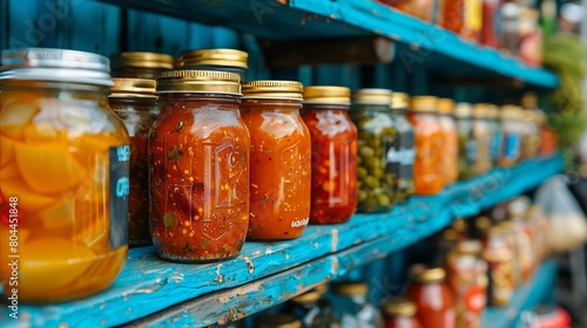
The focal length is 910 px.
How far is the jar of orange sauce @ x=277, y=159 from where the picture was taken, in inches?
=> 28
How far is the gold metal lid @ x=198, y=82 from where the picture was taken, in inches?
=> 25
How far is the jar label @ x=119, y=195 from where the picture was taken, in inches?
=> 23
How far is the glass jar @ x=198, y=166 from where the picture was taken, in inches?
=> 25
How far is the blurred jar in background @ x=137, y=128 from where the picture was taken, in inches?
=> 27
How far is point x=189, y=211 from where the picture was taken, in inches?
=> 25
